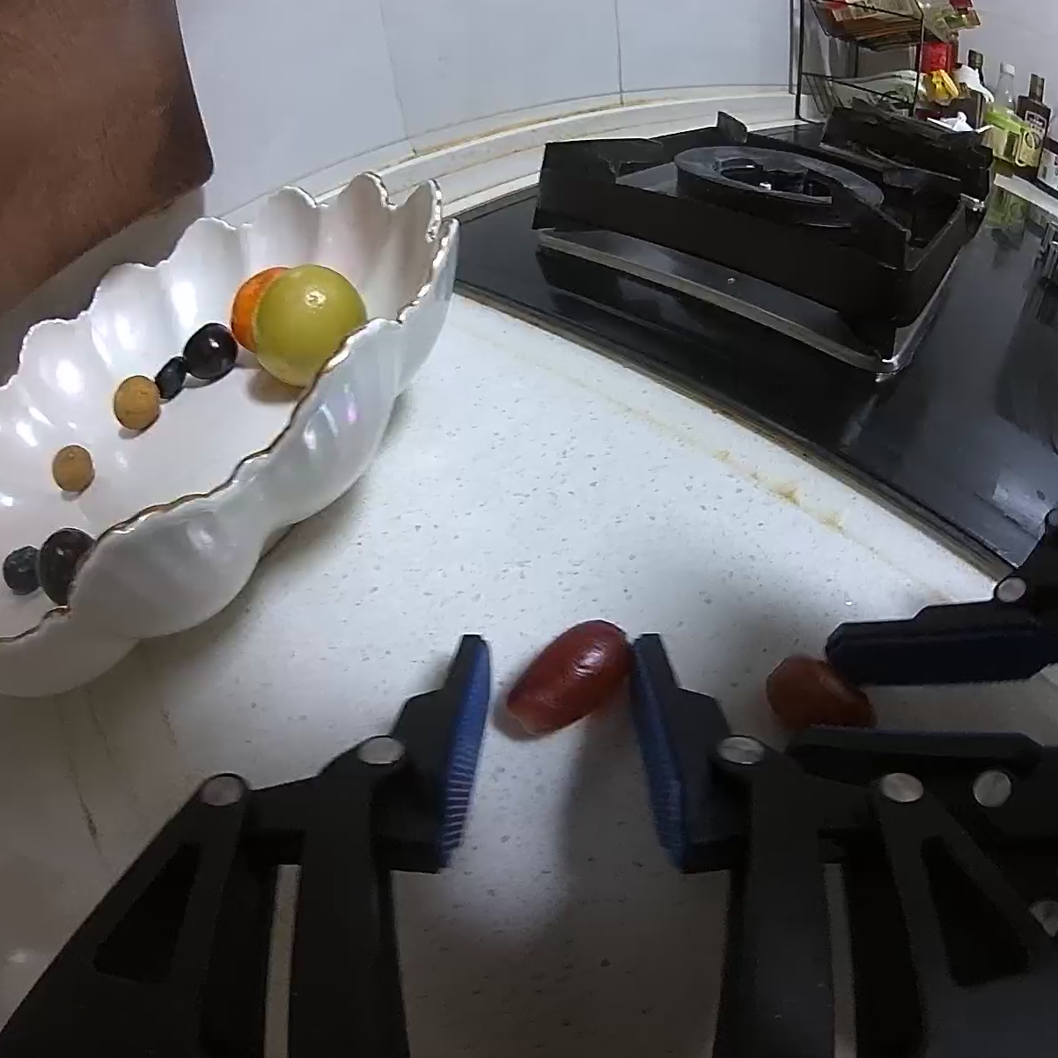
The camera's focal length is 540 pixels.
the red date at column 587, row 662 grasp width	1.8 cm
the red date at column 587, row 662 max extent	3.1 cm
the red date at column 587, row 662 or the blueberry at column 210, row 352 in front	the red date
